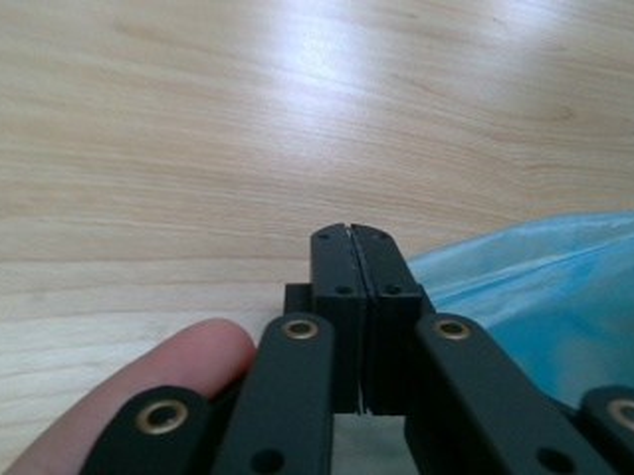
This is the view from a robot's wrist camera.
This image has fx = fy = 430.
The bag near <605, 297> is how far from the camera?
a. 14.5 cm b. 4.4 cm c. 26.3 cm d. 8.0 cm
a
what is distance of the point at <333, 171> to the camera
a. 15.2 cm b. 21.4 cm
a
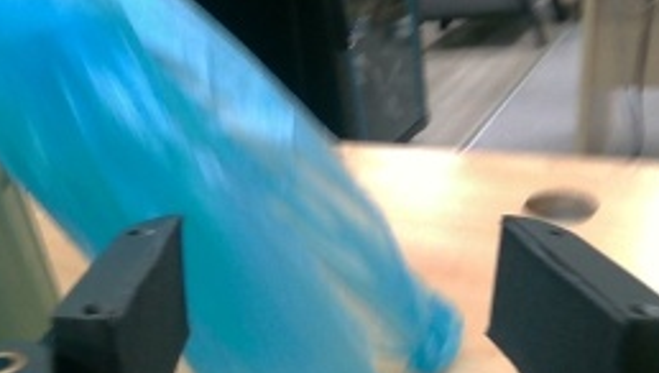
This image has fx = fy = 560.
The point at <517, 88> is how far from the camera?
a. 260.2 cm b. 80.6 cm c. 144.8 cm
a
what is distance of the point at <320, 88> to the camera
a. 53.7 cm b. 158.7 cm c. 77.0 cm d. 110.6 cm
b
